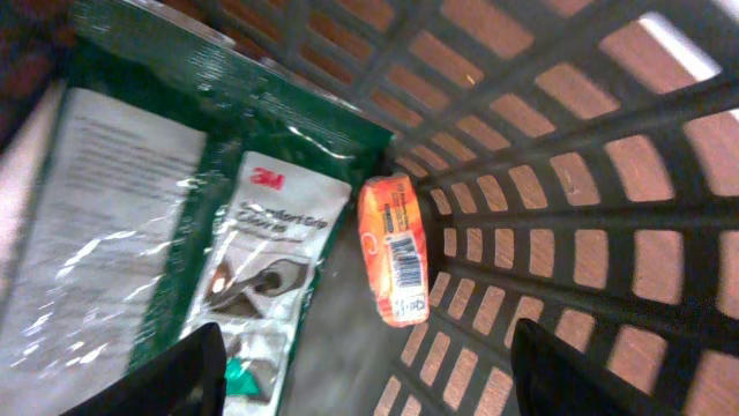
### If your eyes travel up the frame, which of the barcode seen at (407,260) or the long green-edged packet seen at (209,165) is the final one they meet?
the long green-edged packet

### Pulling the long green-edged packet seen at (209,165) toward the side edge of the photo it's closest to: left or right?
left

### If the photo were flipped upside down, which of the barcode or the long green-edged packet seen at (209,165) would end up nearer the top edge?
the barcode

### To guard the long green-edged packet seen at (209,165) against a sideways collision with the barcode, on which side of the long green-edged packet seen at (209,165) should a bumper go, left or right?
right

